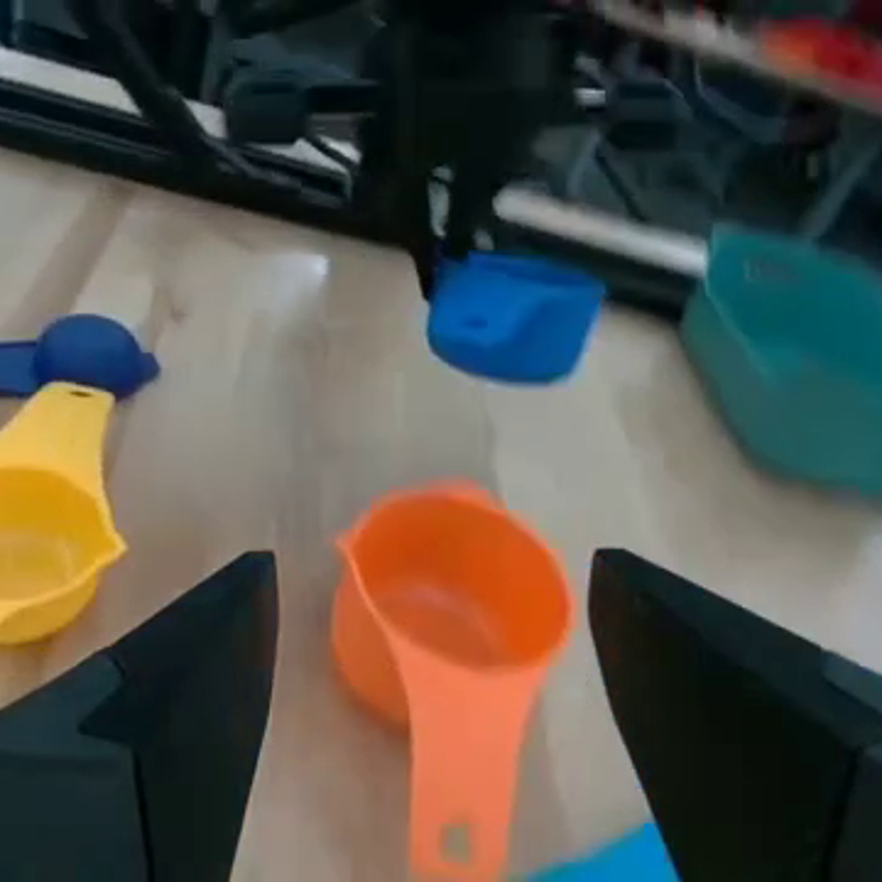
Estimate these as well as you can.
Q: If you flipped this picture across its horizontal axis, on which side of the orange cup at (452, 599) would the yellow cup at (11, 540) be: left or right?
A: Left.
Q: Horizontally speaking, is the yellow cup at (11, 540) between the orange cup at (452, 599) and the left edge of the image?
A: Yes.
